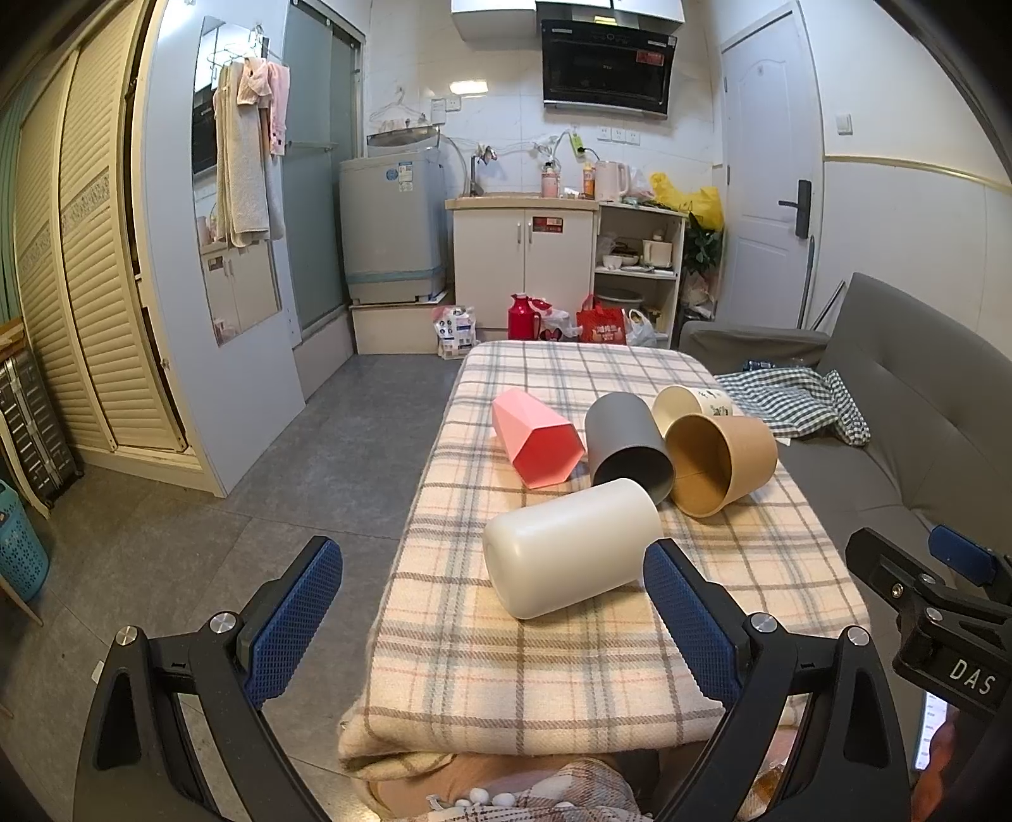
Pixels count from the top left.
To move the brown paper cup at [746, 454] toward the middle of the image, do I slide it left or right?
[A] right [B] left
[B]
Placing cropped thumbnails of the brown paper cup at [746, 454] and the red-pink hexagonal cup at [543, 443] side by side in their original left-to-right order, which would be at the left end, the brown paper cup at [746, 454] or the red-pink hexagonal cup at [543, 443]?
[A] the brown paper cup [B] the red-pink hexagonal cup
[B]
